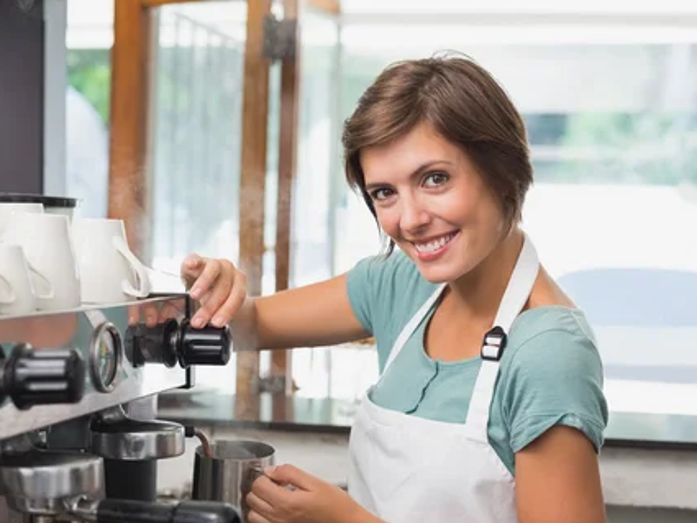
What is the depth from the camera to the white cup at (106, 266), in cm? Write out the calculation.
Opposite edges: (111, 219), (111, 303)
Physical size parallel to the image plane ≈ 8.0 cm
Size in the image = 303 - 219 = 84 px
Focal length ≈ 1190 px
Distance = focal length · physical size / size in the image = 1190 · 8.0 / 84 = 113.3 cm
